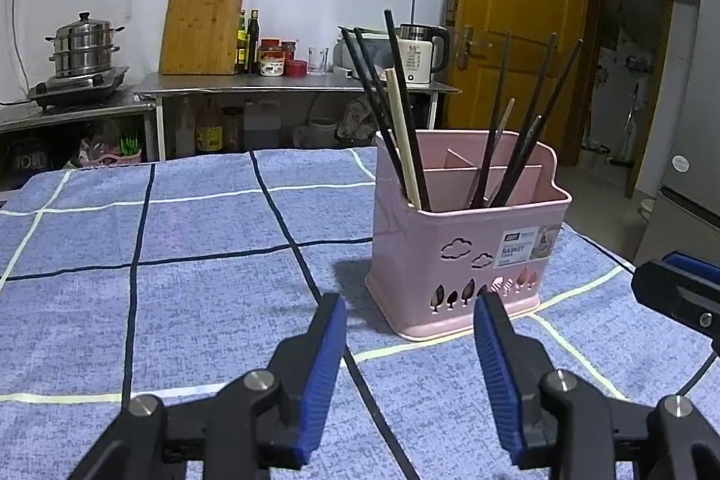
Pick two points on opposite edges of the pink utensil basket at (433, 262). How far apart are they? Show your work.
True size: about 17.5 cm
Edges: (461, 330), (476, 131)
Size in pixels = sqrt((476 - 461)^2 + (330 - 131)^2) = 200 px
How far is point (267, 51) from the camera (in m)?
1.482
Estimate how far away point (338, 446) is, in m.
0.201
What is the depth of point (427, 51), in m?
1.401
